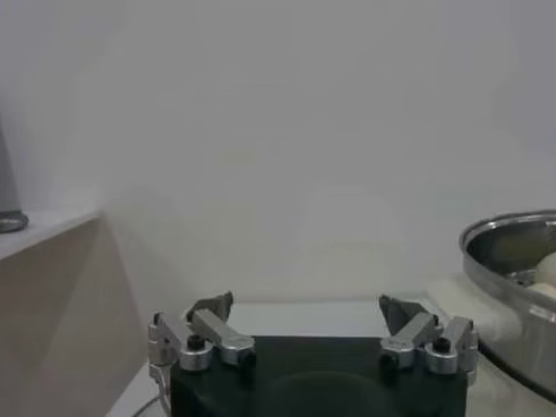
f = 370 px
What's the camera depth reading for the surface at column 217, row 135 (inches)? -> 27.6 in
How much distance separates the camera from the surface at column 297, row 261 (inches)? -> 28.5 in
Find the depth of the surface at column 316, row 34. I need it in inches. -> 25.3 in
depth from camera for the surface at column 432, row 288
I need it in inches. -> 12.6 in
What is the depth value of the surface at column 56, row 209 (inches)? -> 30.4 in
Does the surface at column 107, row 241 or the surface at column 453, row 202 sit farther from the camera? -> the surface at column 107, row 241
